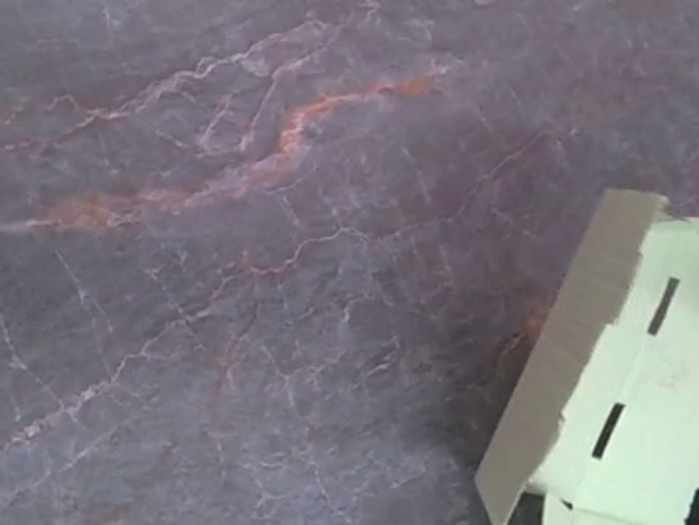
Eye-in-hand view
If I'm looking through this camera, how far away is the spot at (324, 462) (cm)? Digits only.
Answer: 23.0
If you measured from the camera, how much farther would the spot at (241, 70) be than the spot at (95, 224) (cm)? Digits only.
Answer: 4.2
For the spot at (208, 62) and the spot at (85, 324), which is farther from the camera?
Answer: spot at (208, 62)
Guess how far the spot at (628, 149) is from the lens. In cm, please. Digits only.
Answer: 35.3
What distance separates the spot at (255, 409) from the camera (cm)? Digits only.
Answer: 22.4
